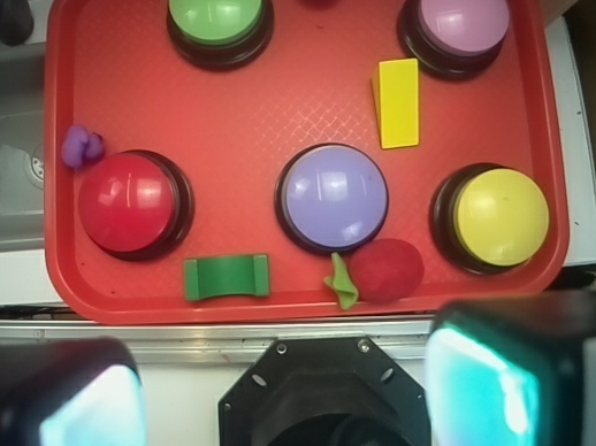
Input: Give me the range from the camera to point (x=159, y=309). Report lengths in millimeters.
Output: 284 millimeters.
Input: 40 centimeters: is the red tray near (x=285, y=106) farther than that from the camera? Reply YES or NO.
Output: NO.
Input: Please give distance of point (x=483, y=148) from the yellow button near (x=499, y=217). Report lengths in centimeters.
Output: 7.0 centimeters.
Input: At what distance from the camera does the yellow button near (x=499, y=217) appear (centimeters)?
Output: 27.2 centimeters.
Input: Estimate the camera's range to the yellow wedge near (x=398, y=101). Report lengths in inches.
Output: 11.6 inches.
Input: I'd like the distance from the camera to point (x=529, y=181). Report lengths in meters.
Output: 0.275 meters.
